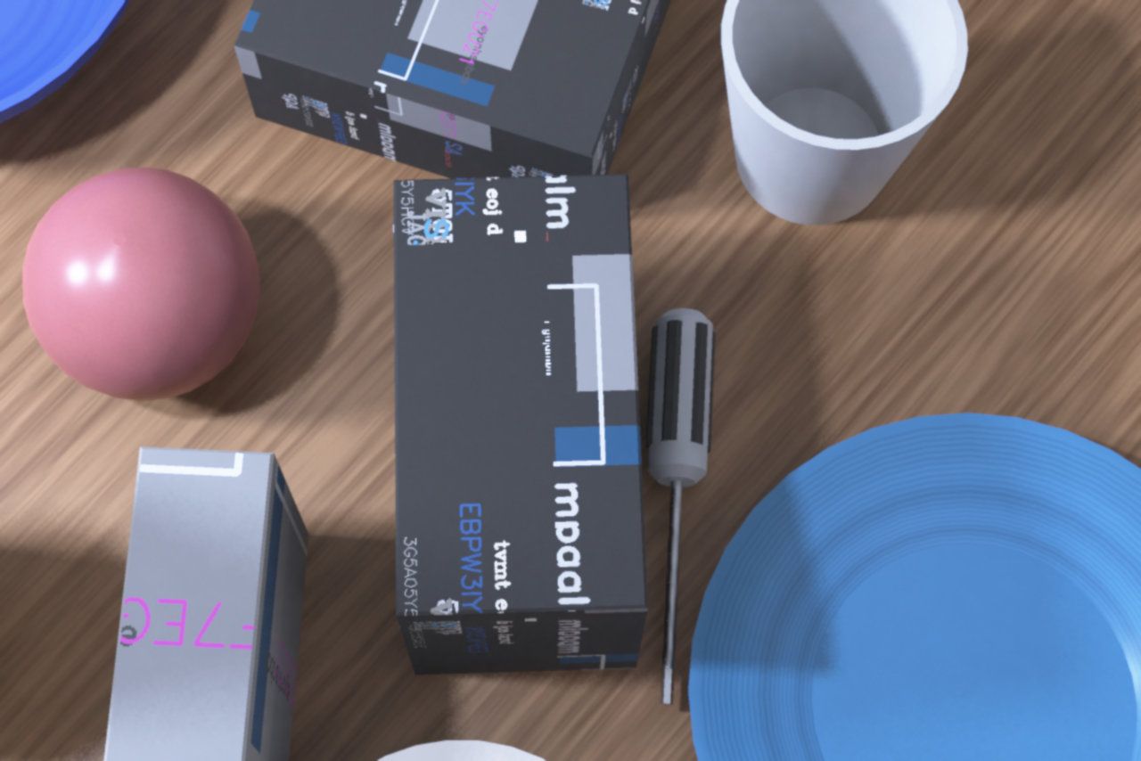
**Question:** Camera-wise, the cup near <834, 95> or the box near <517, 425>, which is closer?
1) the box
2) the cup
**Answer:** 1

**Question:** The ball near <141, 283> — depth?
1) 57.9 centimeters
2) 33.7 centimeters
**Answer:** 1

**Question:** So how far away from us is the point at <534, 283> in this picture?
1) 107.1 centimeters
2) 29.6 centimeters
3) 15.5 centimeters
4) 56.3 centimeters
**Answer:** 4

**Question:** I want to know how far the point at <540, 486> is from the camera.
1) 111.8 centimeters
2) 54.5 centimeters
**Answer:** 2

